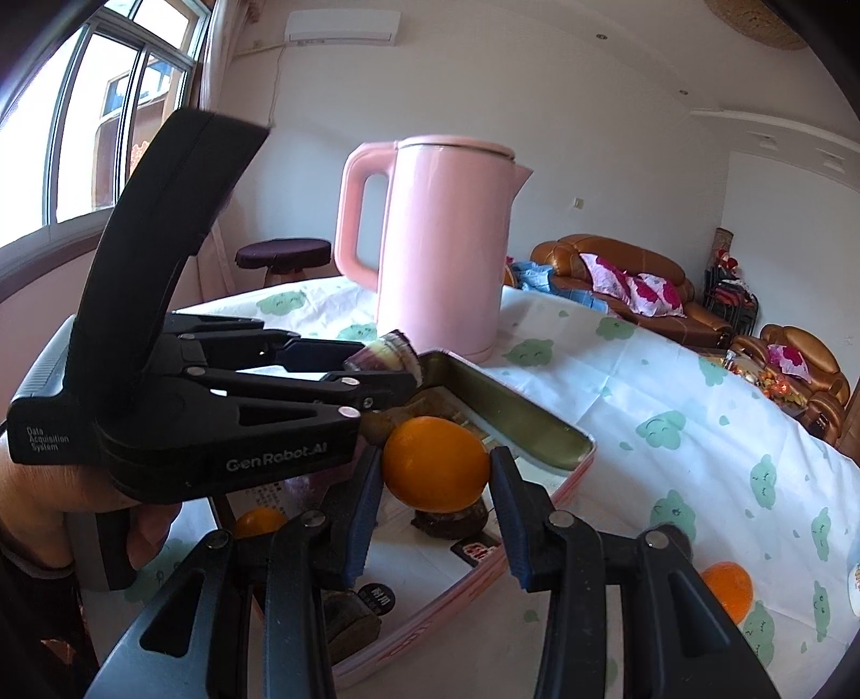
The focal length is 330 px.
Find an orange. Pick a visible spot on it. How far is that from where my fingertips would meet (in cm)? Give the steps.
Where the fingertips would meet: at (437, 461), depth: about 12.9 cm
Orange: at (434, 462), depth: about 10.7 cm
Forward = object depth - fingertip depth = 10.7 - 12.9 = -2.2 cm
Right of the fingertips: about -0.1 cm
Down from the fingertips: about -0.6 cm
Total distance = sqrt(forward^2 + right^2 + down^2) = sqrt((-2.2)^2 + (-0.1)^2 + (-0.6)^2) = 2.3 cm
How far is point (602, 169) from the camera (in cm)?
228.6
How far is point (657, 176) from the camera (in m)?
2.376
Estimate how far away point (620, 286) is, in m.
2.081
